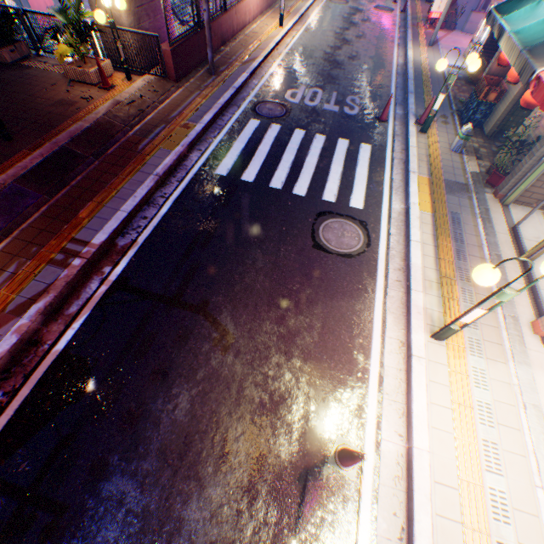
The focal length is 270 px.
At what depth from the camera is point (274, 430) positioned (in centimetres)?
405

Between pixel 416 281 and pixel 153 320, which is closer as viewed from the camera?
pixel 153 320

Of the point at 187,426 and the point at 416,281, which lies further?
the point at 416,281

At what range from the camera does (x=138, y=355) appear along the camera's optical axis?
178 inches

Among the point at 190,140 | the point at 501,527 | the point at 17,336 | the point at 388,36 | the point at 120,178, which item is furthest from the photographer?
the point at 388,36

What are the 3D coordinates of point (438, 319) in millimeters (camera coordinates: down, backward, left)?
(883, -5090, -3110)

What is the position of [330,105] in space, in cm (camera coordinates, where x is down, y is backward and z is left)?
(-621, -1017, -218)

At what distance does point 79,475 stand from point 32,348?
2.15 m

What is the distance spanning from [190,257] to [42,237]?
2.95 metres

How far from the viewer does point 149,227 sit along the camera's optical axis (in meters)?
6.13

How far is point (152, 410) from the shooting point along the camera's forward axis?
409cm

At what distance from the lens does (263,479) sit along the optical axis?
3.71m

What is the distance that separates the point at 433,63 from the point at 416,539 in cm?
1748

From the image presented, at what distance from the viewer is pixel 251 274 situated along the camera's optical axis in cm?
560

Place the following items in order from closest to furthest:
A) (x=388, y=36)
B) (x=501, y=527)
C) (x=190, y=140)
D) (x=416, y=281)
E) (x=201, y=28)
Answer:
1. (x=501, y=527)
2. (x=416, y=281)
3. (x=190, y=140)
4. (x=201, y=28)
5. (x=388, y=36)

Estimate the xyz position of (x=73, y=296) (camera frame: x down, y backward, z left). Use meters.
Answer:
(0.45, -5.03, 3.67)

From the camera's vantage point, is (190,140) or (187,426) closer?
(187,426)

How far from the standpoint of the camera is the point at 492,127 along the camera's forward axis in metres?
9.03

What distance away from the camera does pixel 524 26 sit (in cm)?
646

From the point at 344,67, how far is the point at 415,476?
49.3ft

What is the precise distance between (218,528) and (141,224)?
556cm

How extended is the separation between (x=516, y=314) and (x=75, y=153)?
1053 cm

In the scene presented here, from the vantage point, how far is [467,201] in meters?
7.16
